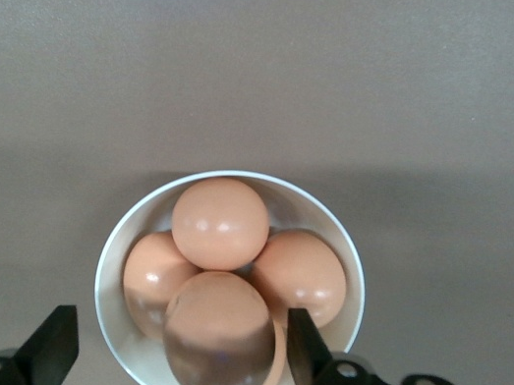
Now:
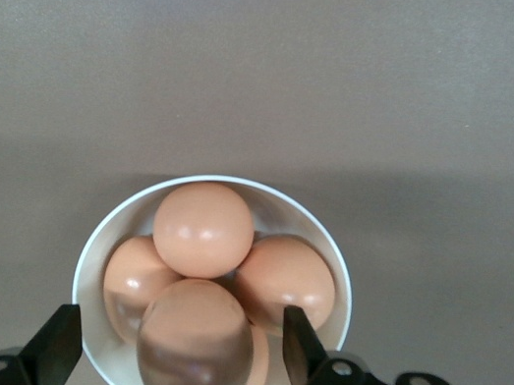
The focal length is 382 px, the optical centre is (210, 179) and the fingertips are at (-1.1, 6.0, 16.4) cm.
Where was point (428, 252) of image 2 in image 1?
[436, 244]
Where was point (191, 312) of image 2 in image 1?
[213, 303]
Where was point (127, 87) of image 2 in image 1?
[141, 88]
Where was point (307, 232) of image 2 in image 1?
[319, 226]
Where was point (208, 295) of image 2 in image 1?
[229, 286]
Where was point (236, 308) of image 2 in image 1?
[257, 298]
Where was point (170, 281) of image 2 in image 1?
[190, 274]
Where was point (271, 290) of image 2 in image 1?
[286, 283]
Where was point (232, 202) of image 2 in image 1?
[247, 196]
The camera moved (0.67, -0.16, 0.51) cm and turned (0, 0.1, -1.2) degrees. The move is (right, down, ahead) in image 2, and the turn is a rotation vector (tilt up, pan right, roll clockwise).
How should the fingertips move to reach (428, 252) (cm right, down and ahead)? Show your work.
In image 1: (436, 244)
Lens distortion: small
Corrected for the turn = (436, 244) rotated by (0, -0.1, 1.2) degrees = (434, 249)
Disparity in x = 434 - 428 = 6 px, too small to triangulate
Depth by eye ≈ 20.2 cm
Right of the camera = (x - centre x) · depth / focal length = (428 - 210) · 20.2 / 382 = 11.5 cm
Down from the camera = (y - centre y) · depth / focal length = (252 - 179) · 20.2 / 382 = 3.9 cm
Offset = (right, down, depth) - fingertips = (11.5, 3.9, 20.2) - (-1.1, 6.0, 16.4) = (12.6, -2.1, 3.8) cm
If I closed now, would that point be between the fingertips? no
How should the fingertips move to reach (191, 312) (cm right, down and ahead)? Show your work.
In image 1: (213, 303)
Lens distortion: small
Corrected for the turn = (213, 303) rotated by (0, -0.1, 1.2) degrees = (210, 303)
Disparity in x = 210 - 191 = 19 px
Pixels from centre = 210 - 210 = 0 px
Depth = (focal length · move right - pixels from centre · move ahead) / disparity = (382 · 0.67 - 0 · 0.51) / 19 = (255.94 - 0) / 19 = 255.94 / 19 = 13.5 cm
Right of the camera = (x - centre x) · depth / focal length = (191 - 210) · 13.5 / 382 = -0.7 cm
Down from the camera = (y - centre y) · depth / focal length = (312 - 179) · 13.5 / 382 = 4.7 cm
Offset = (right, down, depth) - fingertips = (-0.7, 4.7, 13.5) - (-1.1, 6.0, 16.4) = (0.4, -1.3, -2.9) cm
If I closed now, would that point be between the fingertips? maybe
